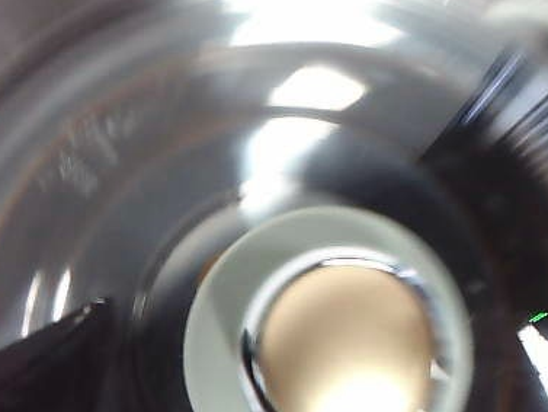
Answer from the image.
Using depth, how far is the surface at (5,270) from the surface at (159,80)? Don't use digits.
Answer: Seventy-four millimetres
i need the depth for the surface at (159,80)
Don't use digits.
Answer: Two hundred thirteen millimetres
Which is more close to camera, the surface at (409,236) or the surface at (5,270)?
Answer: The surface at (409,236)
How far is the surface at (409,236) away from the surface at (41,296)? Don't use digits.
Answer: One hundred twenty-four millimetres
